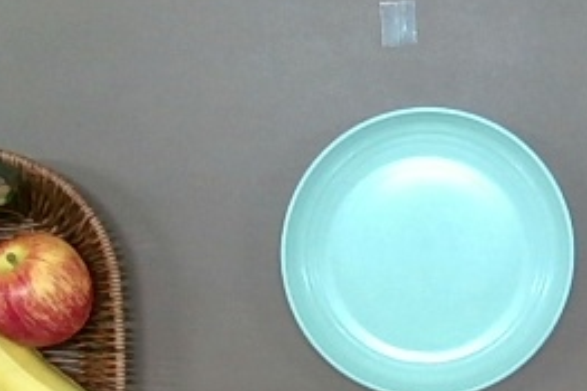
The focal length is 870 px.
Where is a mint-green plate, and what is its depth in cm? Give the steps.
Position in the image: (427, 235)
Endpoints: (282, 253), (572, 253)
Apparent span = 572 - 282 = 290 px
True span ~ 19.7 cm
Depth = focal length * true span / apparent span = 870 * 19.7 / 290 = 59.1 cm
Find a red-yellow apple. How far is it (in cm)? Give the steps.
Position in the image: (32, 287)
Endpoints: (6, 240), (57, 342)
Apparent span = sqrt((57 - 6)**2 + (342 - 240)**2) = 114 px
True span ~ 7.5 cm
Depth = focal length * true span / apparent span = 870 * 7.5 / 114 = 57.2 cm
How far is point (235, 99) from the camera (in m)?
0.607
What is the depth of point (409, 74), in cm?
59.9
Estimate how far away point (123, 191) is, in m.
0.617
